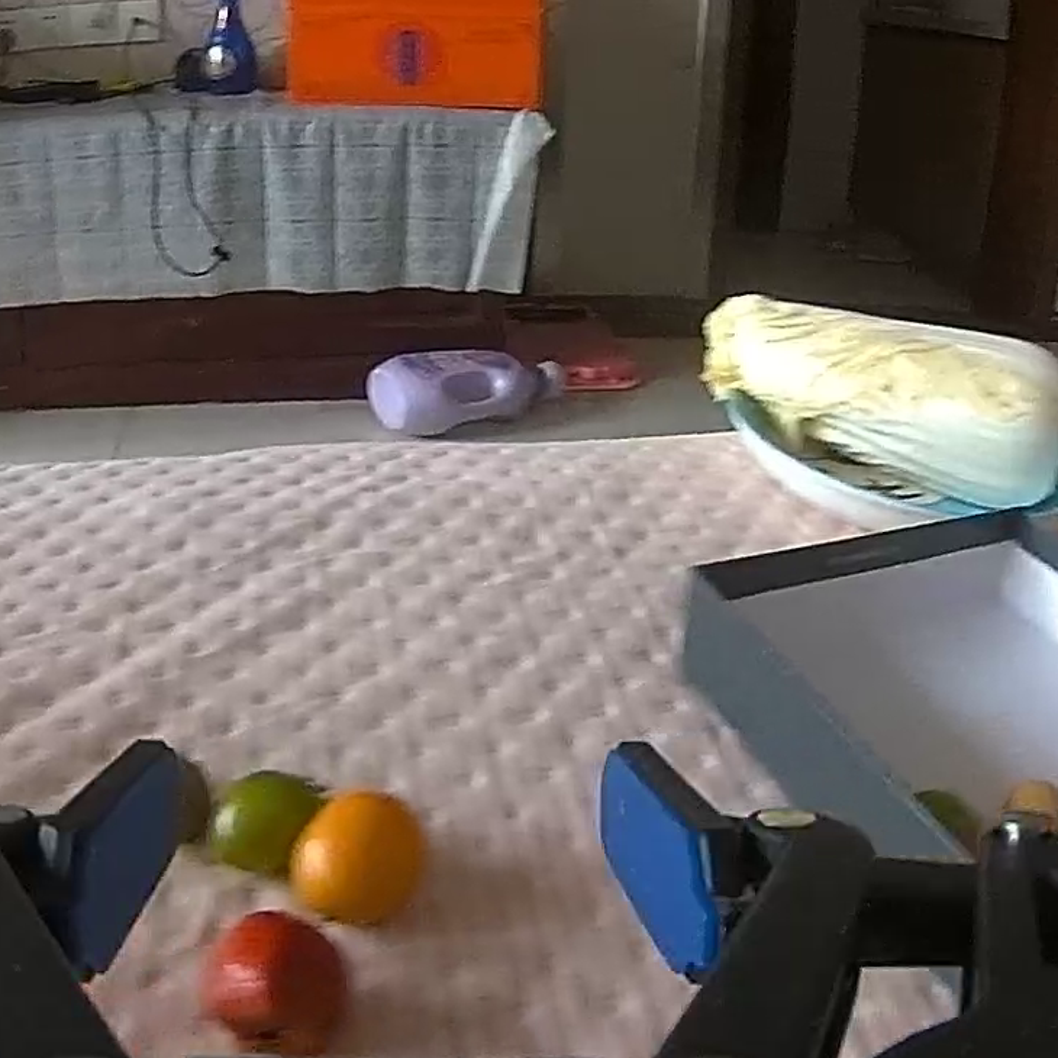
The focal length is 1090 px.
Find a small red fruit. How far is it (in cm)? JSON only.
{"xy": [270, 980], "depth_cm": 22.5}
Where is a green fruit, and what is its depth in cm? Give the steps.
Position in the image: (263, 809)
Edges: (236, 867), (284, 772)
Size in the image = √((284 − 236)² + (867 − 772)²) = 106 px
True size ≈ 2.9 cm
Depth = focal length × true size / size in the image = 1090 × 2.9 / 106 = 29.8 cm
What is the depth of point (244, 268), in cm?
171.8
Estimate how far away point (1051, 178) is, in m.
2.27
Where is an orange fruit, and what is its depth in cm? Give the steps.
Position in the image: (360, 855)
Edges: (348, 923), (367, 792)
Size in the image = √((367 − 348)² + (923 − 792)²) = 132 px
True size ≈ 3.5 cm
Depth = focal length × true size / size in the image = 1090 × 3.5 / 132 = 28.9 cm
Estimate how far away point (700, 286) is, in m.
2.23
